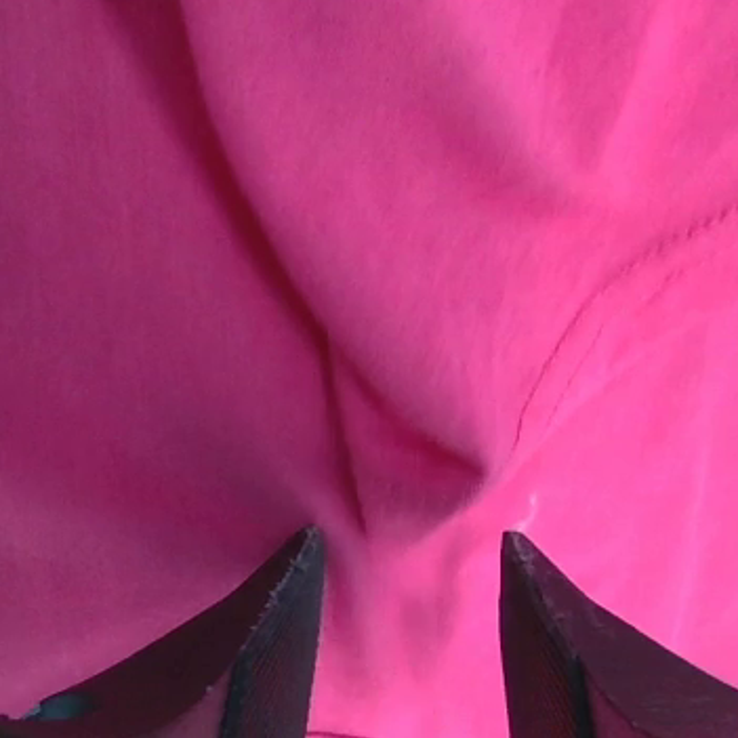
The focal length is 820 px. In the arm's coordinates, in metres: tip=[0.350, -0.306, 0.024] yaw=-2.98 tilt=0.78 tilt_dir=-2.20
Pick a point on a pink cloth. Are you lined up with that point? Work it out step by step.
Pink cloth: pixel (150, 255)
Spot straight below the gripper: (390, 546)
Error right in the image ≈ -0.039 m
Error up in the image ≈ 0.055 m
Image right, in the arm's axes = (cos(yaw), sin(yaw)) = (cos(-2.98), sin(-2.98)) = (-0.987, -0.161)
Image up, in the arm's axes = (-sin(yaw), cos(yaw)) = (0.161, -0.987)
Move = error right × image right + error up × image up = -0.039 × (-0.987, -0.161) + 0.055 × (0.161, -0.987) = (0.047, -0.048) m
Target = tip + move = (0.350, -0.306) + (0.047, -0.048) = (0.397, -0.354) m
Distance to move = √(0.047² + (-0.048)²) = 0.067 m
Lined up (within 0.02 m)? 0.067 ≥ 0.02, so no
